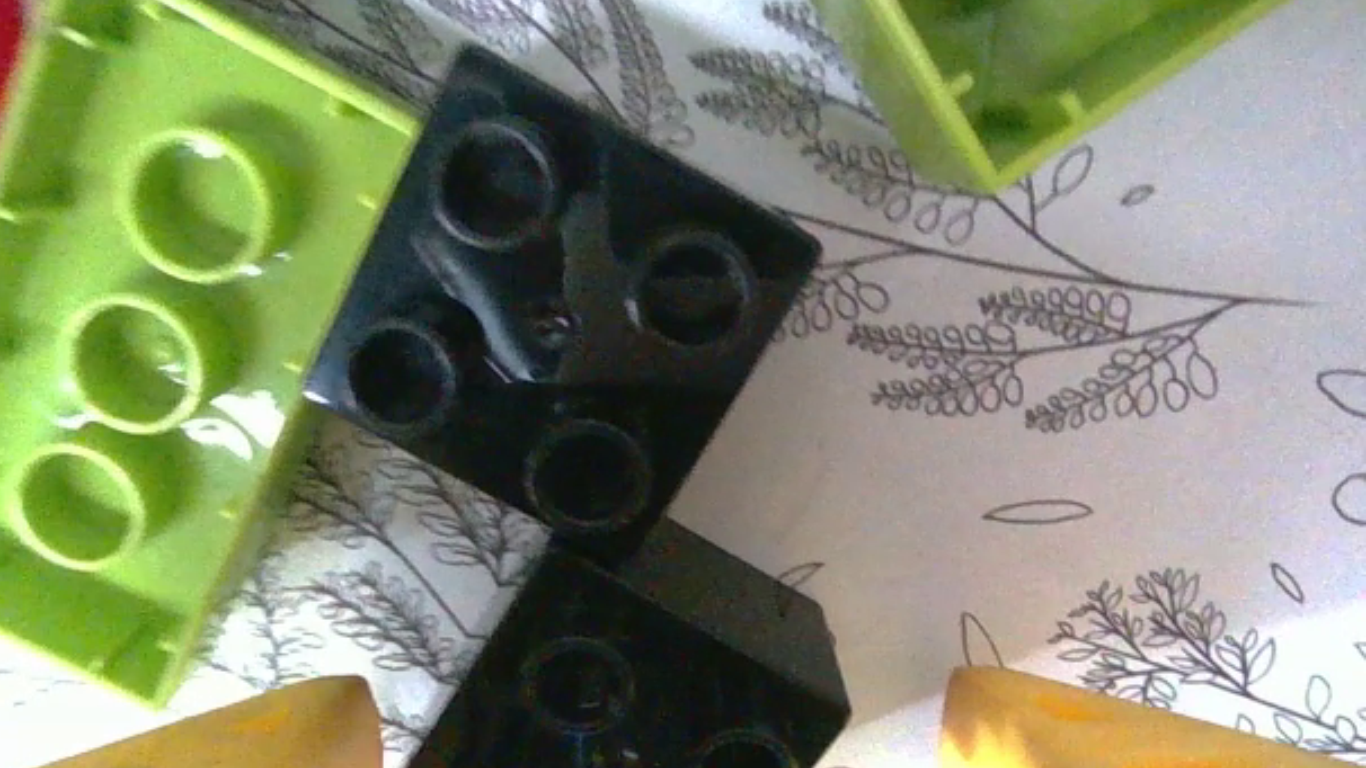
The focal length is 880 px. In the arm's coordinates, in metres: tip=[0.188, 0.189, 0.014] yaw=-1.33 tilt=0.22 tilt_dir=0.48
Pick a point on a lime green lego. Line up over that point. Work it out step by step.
Lime green lego: pixel (185, 185)
Going straight down, the gripper lands at: (662, 717)
Error right in the image ≈ -0.042 m
Error up in the image ≈ 0.057 m
Image right, in the arm's axes = (cos(yaw), sin(yaw)) = (cos(-1.33), sin(-1.33)) = (0.238, -0.971)
Image up, in the arm's axes = (-sin(yaw), cos(yaw)) = (0.971, 0.238)
Move = error right × image right + error up × image up = -0.042 × (0.238, -0.971) + 0.057 × (0.971, 0.238) = (0.045, 0.054) m
New position = tip + move = (0.188, 0.189) + (0.045, 0.054) = (0.233, 0.243) m
Distance to move = √(0.045² + 0.054²) = 0.070 m
Already lined up (within 0.02 m)? 0.070 ≥ 0.02, so no
